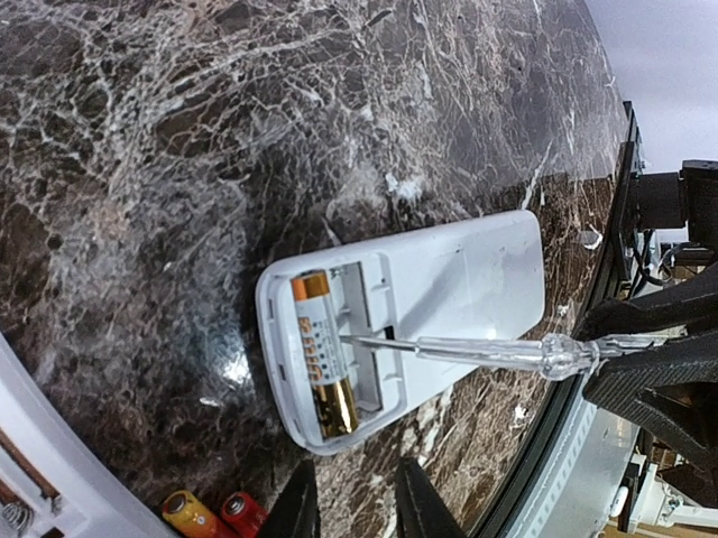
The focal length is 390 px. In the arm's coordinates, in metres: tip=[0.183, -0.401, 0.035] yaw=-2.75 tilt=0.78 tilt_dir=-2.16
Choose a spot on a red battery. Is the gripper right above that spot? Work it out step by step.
Red battery: at (242, 515)
Going straight down, the gripper lands at: (314, 446)
Gap right in the picture ≈ -0.027 m
Gap up in the picture ≈ -0.011 m
Picture right, in the arm's axes = (cos(yaw), sin(yaw)) = (cos(-2.75), sin(-2.75)) = (-0.924, -0.382)
Picture up, in the arm's axes = (-sin(yaw), cos(yaw)) = (0.382, -0.924)
Move = gap right × picture right + gap up × picture up = -0.027 × (-0.924, -0.382) + (-0.011) × (0.382, -0.924) = (0.021, 0.020) m
Goal = tip + move = (0.183, -0.401) + (0.021, 0.020) = (0.204, -0.381) m
Distance to move = √(0.021² + 0.020²) = 0.029 m
Lined up (within 0.02 m)? 0.029 ≥ 0.02, so no
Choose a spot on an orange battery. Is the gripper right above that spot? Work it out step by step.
Orange battery: at (183, 510)
Going straight down, the gripper lands at: (314, 446)
Gap right in the picture ≈ -0.044 m
Gap up in the picture ≈ -0.006 m
Picture right, in the arm's axes = (cos(yaw), sin(yaw)) = (cos(-2.75), sin(-2.75)) = (-0.924, -0.382)
Picture up, in the arm's axes = (-sin(yaw), cos(yaw)) = (0.382, -0.924)
Move = gap right × picture right + gap up × picture up = -0.044 × (-0.924, -0.382) + (-0.006) × (0.382, -0.924) = (0.038, 0.022) m
Goal = tip + move = (0.183, -0.401) + (0.038, 0.022) = (0.221, -0.379) m
Distance to move = √(0.038² + 0.022²) = 0.044 m
Lined up (within 0.02 m)? 0.044 ≥ 0.02, so no
